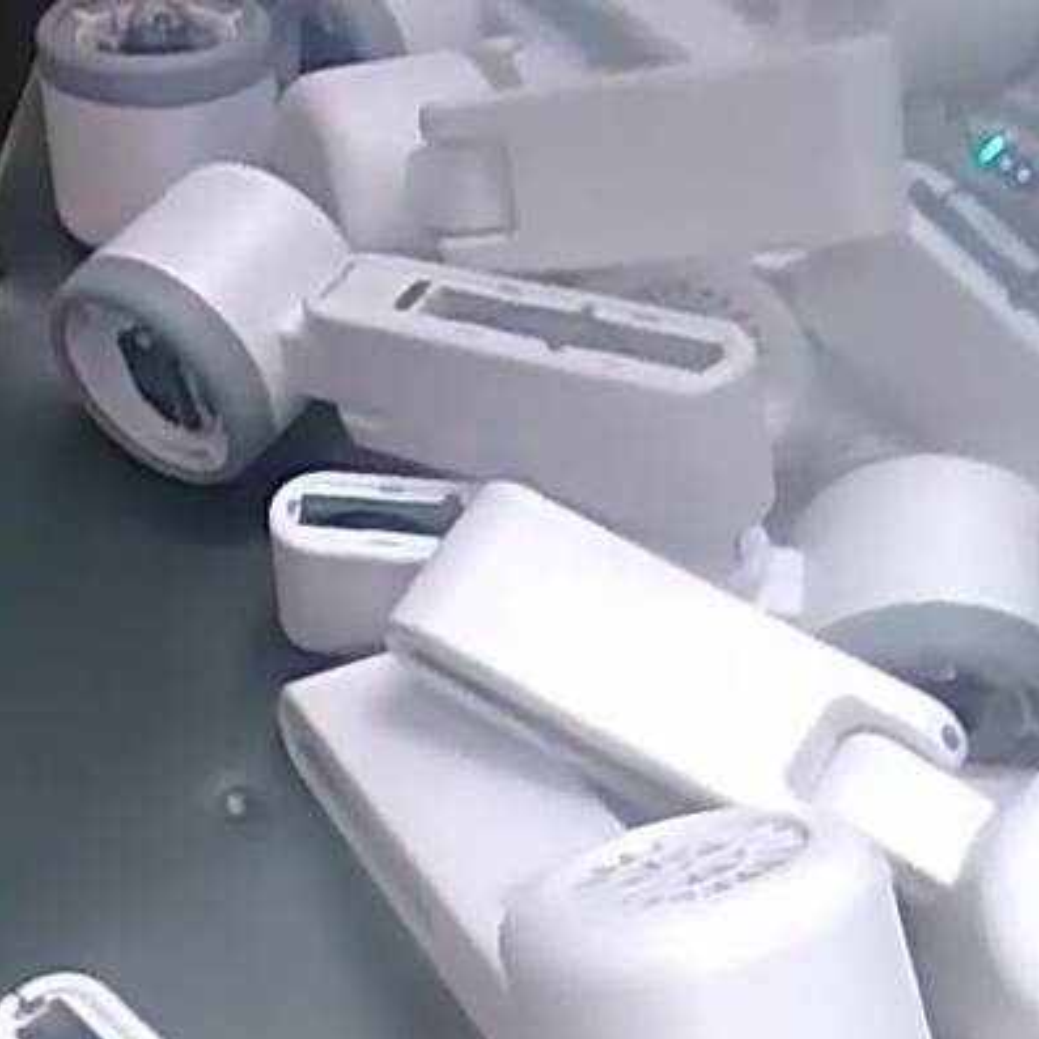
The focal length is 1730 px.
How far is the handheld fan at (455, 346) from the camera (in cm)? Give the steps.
Endpoints: (67, 278), (771, 508)
True size ≈ 15.7 cm
Size in the image = √((771 − 67)² + (508 − 278)²) = 741 px
Distance = focal length × true size ÷ size in the image = 1730 × 15.7 ÷ 741 = 36.7 cm
